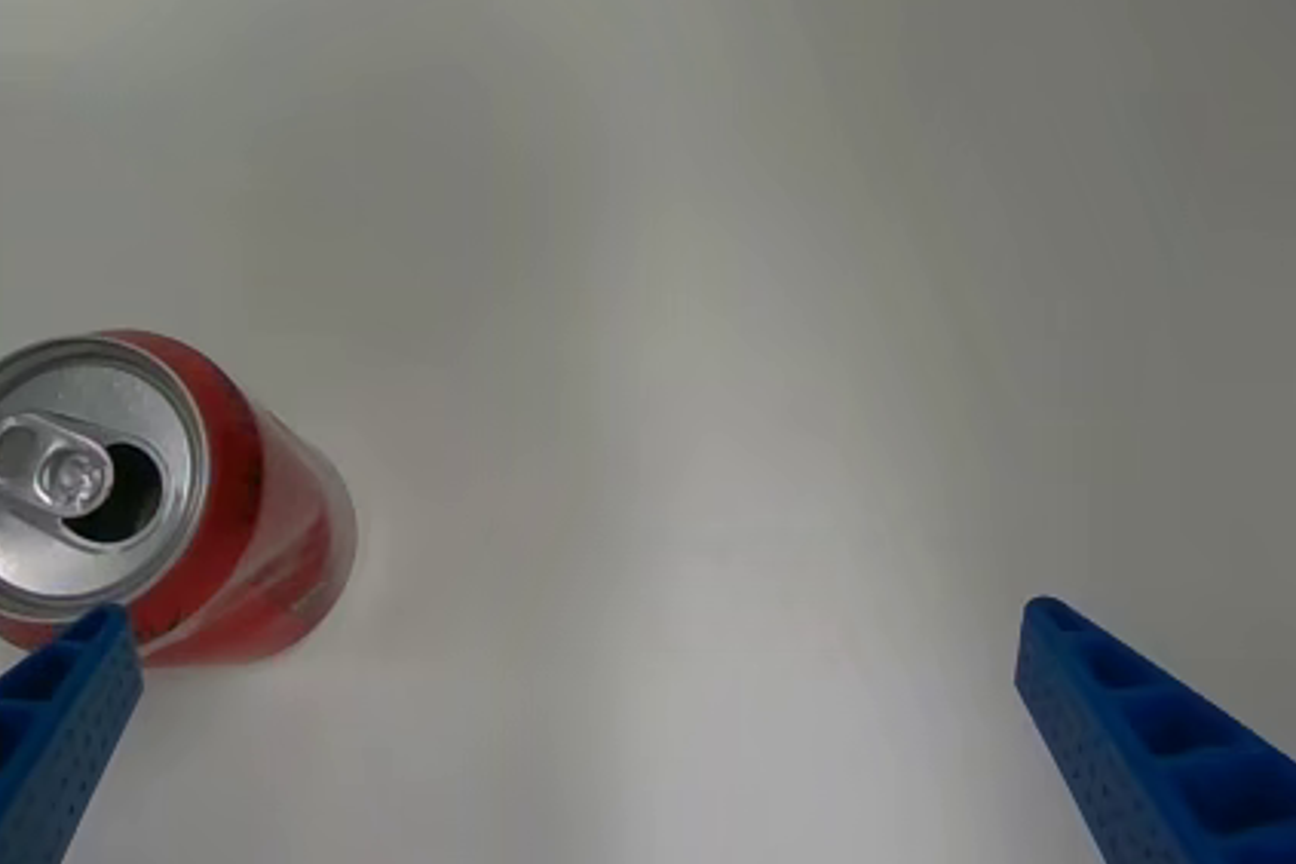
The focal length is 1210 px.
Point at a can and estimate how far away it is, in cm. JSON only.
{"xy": [41, 488], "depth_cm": 22.5}
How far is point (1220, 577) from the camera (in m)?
0.337
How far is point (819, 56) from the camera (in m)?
0.391
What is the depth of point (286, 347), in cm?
36.2
